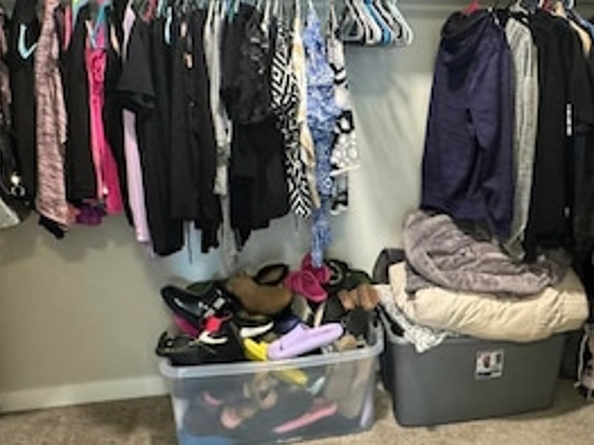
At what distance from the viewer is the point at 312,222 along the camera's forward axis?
2199mm

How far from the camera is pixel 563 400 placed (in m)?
2.21

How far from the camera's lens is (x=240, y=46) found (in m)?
1.84

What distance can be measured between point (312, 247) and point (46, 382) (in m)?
1.18

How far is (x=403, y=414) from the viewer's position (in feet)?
7.05

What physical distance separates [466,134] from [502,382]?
0.95 meters

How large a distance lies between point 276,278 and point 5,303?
103 centimetres

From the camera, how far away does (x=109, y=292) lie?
243 centimetres

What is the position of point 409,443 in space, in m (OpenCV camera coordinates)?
(0.43, 0.80, 2.07)

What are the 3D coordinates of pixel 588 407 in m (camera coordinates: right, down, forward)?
(1.18, 0.74, 2.16)

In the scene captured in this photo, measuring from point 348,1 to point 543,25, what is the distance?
682 mm

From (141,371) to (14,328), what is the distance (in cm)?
49

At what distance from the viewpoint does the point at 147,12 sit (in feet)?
6.26

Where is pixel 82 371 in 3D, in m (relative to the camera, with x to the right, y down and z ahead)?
(-0.82, 0.59, 2.50)

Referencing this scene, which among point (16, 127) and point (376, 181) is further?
point (376, 181)

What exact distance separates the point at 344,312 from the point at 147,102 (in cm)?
100

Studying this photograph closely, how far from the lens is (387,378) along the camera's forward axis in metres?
2.36

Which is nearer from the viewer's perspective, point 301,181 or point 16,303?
point 301,181

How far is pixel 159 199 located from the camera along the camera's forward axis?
1.92 m

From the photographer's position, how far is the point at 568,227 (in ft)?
6.20

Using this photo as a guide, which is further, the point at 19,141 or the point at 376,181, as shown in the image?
the point at 376,181
